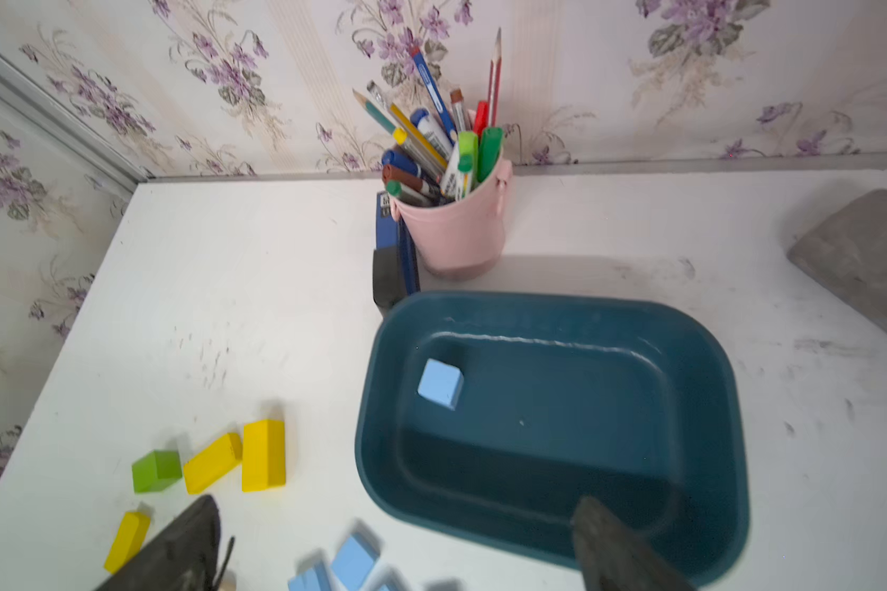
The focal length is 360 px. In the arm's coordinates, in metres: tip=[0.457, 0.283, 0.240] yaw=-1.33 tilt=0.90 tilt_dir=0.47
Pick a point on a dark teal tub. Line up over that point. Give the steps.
Dark teal tub: pixel (713, 439)
Spot straight below the gripper: (476, 493)
Error right in the image ~ 0.156 m
Error up in the image ~ 0.032 m
Image right, in the arm's axes = (cos(yaw), sin(yaw)) = (cos(-1.33), sin(-1.33)) = (0.238, -0.971)
Image up, in the arm's axes = (-sin(yaw), cos(yaw)) = (0.971, 0.238)
Move = error right * image right + error up * image up = 0.156 * (0.238, -0.971) + 0.032 * (0.971, 0.238) = (0.068, -0.144) m
Target = tip + move = (0.457, 0.283) + (0.068, -0.144) = (0.525, 0.139) m
Distance to move = sqrt(0.068**2 + (-0.144)**2) = 0.159 m
Lined up to begin with (within 0.02 m)? 0.159 >= 0.02, so no
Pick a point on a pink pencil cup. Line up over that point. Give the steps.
Pink pencil cup: pixel (455, 230)
Spot straight below the gripper: (476, 493)
Error right in the image ~ 0.004 m
Error up in the image ~ 0.185 m
Image right, in the arm's axes = (cos(yaw), sin(yaw)) = (cos(-1.33), sin(-1.33)) = (0.238, -0.971)
Image up, in the arm's axes = (-sin(yaw), cos(yaw)) = (0.971, 0.238)
Move = error right * image right + error up * image up = 0.004 * (0.238, -0.971) + 0.185 * (0.971, 0.238) = (0.181, 0.040) m
Target = tip + move = (0.457, 0.283) + (0.181, 0.040) = (0.638, 0.323) m
Distance to move = sqrt(0.181**2 + 0.040**2) = 0.185 m
Lined up to begin with (within 0.02 m)? 0.185 >= 0.02, so no
